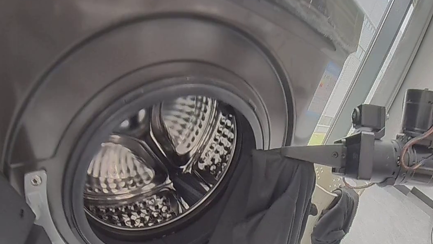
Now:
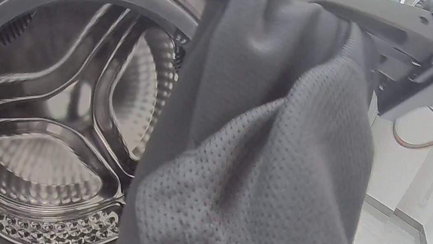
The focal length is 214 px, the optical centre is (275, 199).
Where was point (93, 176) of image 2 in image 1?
[148, 169]
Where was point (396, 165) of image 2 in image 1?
hidden
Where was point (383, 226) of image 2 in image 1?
[398, 205]
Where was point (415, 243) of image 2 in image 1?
[429, 223]
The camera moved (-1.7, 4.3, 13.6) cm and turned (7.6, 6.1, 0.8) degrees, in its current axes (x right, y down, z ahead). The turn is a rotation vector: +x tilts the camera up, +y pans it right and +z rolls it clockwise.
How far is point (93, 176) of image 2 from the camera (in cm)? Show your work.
In image 1: (148, 169)
Lens distortion: too large to triangulate
Estimated depth ≈ 38.9 cm
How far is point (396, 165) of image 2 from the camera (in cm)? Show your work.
In image 1: hidden, so can't triangulate
Estimated depth ≈ 212.1 cm
